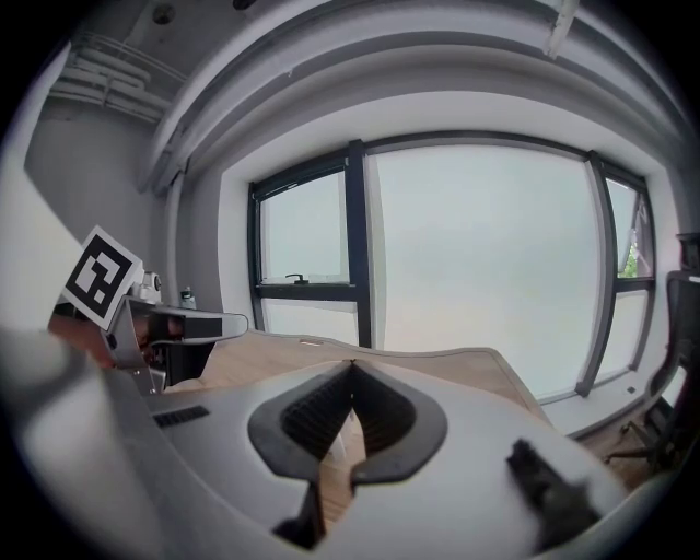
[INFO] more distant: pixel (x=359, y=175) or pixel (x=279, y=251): Pixel (x=279, y=251)
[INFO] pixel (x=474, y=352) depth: 45.3 cm
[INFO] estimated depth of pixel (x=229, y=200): 100.6 cm
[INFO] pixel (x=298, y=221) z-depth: 110.3 cm
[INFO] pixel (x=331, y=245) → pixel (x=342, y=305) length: 38.6 cm
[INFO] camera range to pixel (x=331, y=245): 103.5 cm
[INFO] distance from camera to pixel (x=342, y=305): 101.2 cm
